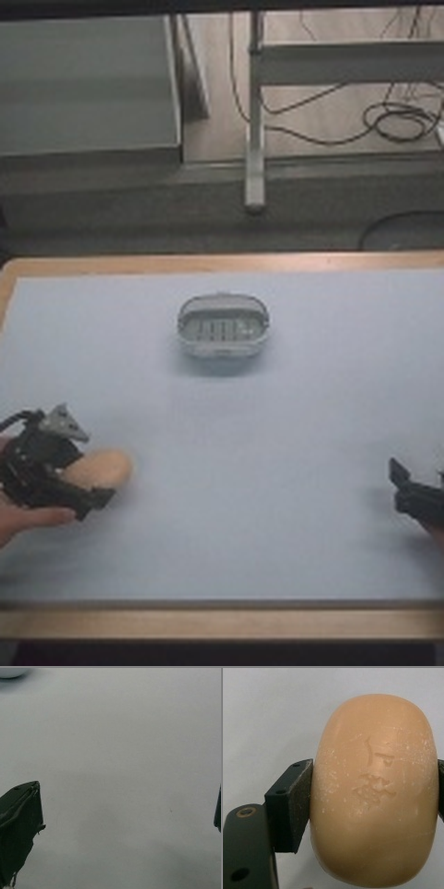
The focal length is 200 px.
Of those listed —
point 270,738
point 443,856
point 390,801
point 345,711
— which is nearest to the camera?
point 390,801

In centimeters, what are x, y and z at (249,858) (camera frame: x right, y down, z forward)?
(-2.2, 2.1, 5.6)

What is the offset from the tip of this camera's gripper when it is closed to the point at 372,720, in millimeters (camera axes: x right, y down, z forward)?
(-2, -20, -22)

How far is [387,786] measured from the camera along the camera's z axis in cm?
7.2

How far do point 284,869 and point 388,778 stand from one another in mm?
104

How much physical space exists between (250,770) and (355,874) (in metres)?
0.11

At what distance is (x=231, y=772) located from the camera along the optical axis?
6.14 inches

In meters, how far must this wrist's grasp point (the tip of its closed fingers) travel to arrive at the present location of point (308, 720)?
0.08

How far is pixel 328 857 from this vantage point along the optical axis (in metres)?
0.08

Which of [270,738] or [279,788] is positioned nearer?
[279,788]

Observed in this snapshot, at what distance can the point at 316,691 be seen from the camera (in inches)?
6.41

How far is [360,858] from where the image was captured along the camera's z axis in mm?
73

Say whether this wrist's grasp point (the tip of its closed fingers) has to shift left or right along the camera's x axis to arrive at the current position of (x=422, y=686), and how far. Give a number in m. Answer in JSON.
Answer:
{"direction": "right", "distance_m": 0.054}

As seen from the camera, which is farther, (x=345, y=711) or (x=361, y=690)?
(x=361, y=690)

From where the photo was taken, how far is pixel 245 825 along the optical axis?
70 millimetres

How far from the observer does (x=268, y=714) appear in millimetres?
163

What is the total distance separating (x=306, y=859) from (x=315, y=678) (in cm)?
13.9

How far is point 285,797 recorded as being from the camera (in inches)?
2.84

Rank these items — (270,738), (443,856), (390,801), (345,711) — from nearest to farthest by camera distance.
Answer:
(390,801) → (345,711) → (443,856) → (270,738)

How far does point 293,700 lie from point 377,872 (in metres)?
0.14

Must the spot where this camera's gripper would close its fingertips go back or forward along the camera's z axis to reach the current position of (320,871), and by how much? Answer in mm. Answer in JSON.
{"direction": "forward", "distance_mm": 31}

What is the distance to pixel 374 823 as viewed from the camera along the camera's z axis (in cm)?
7.1

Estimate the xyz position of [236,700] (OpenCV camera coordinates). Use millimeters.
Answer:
(-75, -61, 167)

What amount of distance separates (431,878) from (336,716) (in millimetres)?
123

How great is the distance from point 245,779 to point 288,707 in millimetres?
64

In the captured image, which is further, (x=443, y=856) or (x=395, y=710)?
(x=443, y=856)

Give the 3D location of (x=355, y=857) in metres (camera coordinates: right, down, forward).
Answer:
(0.008, 0.029, 0.073)
